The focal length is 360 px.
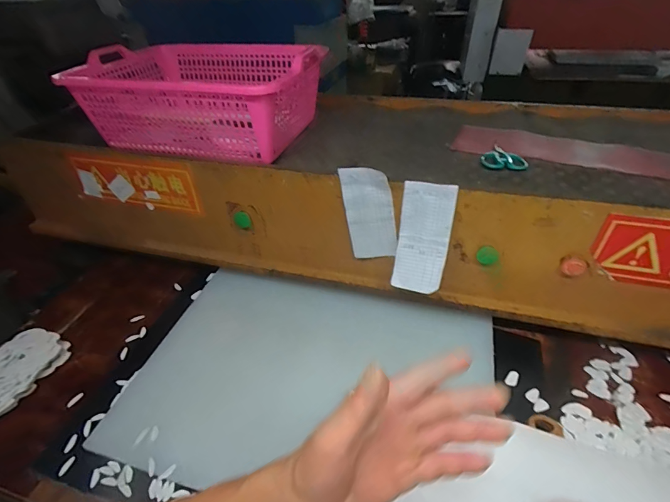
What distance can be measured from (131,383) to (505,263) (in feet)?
2.653

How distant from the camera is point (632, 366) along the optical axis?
2.473 feet

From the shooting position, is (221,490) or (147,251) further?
(147,251)

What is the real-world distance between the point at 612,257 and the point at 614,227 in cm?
6.4

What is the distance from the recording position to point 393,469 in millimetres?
279

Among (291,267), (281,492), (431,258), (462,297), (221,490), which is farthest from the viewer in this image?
(291,267)

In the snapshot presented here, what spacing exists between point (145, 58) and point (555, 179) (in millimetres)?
1017

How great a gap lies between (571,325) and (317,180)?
584 mm

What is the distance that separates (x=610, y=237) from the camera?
62.4 centimetres

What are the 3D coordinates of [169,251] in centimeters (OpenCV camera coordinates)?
(-45.4, 0.3, 99.8)

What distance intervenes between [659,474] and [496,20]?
7.813 feet

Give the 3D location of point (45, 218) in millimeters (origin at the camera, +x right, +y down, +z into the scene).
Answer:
(-871, -97, 1096)

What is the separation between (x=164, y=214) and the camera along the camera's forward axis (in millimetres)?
928

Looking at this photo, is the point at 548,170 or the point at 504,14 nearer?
the point at 548,170

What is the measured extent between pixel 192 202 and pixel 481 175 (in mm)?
645

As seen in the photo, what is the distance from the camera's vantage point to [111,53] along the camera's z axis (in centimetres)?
87.7

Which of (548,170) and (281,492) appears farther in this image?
(548,170)

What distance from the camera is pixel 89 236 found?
3.486 feet

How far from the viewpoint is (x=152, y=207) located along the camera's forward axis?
2.992 feet

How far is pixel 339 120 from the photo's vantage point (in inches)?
35.42

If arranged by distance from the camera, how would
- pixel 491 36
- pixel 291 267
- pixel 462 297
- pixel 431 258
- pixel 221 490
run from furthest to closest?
pixel 491 36
pixel 291 267
pixel 462 297
pixel 431 258
pixel 221 490

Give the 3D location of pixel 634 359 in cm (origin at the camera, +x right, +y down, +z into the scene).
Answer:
(63.0, 22.7, 76.6)

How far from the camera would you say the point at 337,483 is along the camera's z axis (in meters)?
0.253
